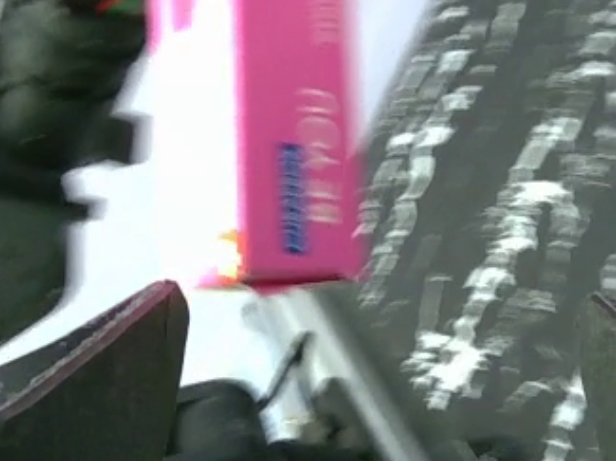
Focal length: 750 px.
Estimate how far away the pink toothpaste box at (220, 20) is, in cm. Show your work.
True size: about 4.5 cm
Edge pixels: (150, 24), (345, 14)
Apparent size = sqrt((345 - 150)^2 + (24 - 14)^2) = 195 px
Depth = focal length * true size / apparent size = 750 * 4.5 / 195 = 17.3 cm
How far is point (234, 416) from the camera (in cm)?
42.7
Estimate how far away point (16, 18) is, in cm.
25.7
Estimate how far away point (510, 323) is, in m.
0.43
